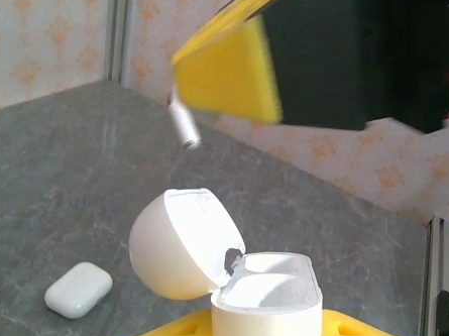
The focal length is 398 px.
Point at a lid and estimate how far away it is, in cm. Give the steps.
Location: (181, 243)
Opposite edges: (153, 200), (213, 290)
Span in the image = √((213 - 153)² + (290 - 200)²) = 108 px
Physical span ≈ 2.0 cm
Depth = focal length · physical span / span in the image = 398 · 2.0 / 108 = 7.4 cm
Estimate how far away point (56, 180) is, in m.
0.530
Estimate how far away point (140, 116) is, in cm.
73.9
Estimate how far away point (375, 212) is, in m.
0.694
